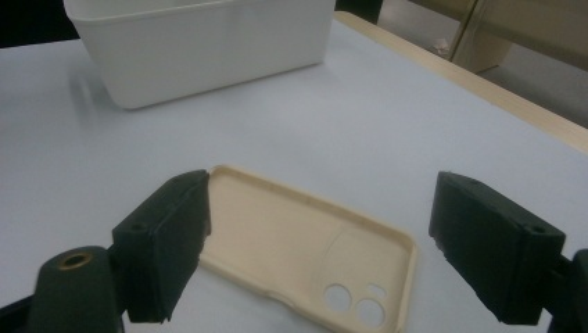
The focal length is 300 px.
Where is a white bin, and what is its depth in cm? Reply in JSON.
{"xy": [174, 49], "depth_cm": 28.9}
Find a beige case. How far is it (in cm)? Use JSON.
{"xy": [293, 246], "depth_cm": 21.1}
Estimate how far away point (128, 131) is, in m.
0.290
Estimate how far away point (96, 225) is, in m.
0.216
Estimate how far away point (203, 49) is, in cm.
30.4
